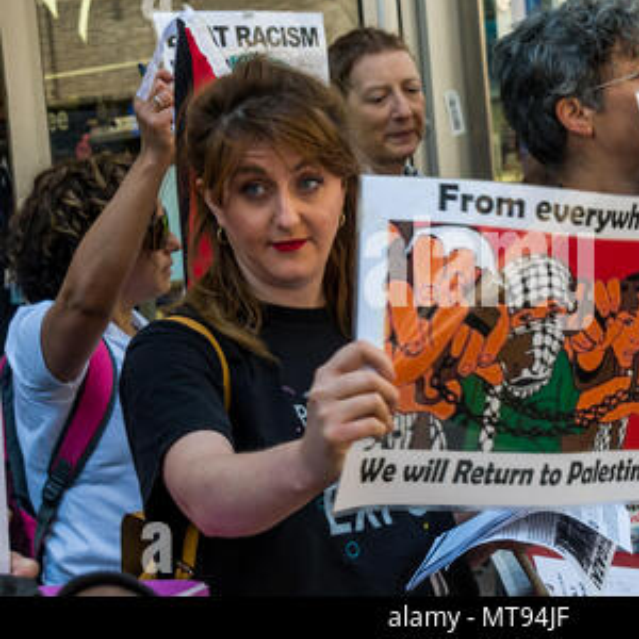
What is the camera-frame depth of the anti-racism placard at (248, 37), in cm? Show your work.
Edges: (156, 37), (326, 41)
Real span parallel to the image plane ≈ 35.3 cm
Apparent span = sqrt((326 - 156)^2 + (41 - 37)^2) = 170 px
Focal length ≈ 1500 px
Depth = focal length * real span / apparent span = 1500 * 35.3 / 170 = 311.5 cm
